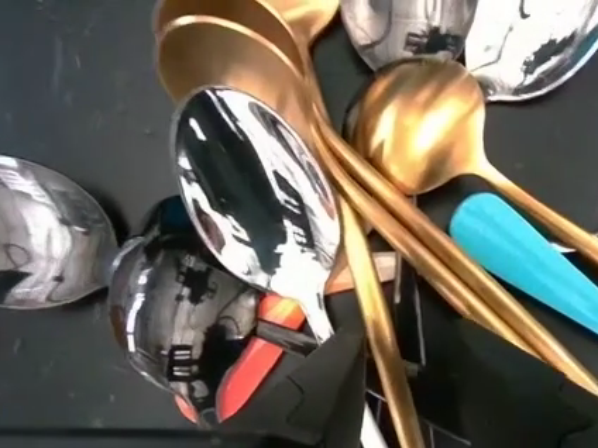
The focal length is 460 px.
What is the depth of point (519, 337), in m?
0.104
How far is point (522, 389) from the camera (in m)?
0.070
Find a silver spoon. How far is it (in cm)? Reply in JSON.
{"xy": [11, 231], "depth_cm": 10.3}
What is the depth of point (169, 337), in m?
0.100
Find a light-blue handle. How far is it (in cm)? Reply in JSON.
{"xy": [499, 240], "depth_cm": 10.7}
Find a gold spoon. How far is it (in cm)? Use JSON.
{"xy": [425, 96], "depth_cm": 10.1}
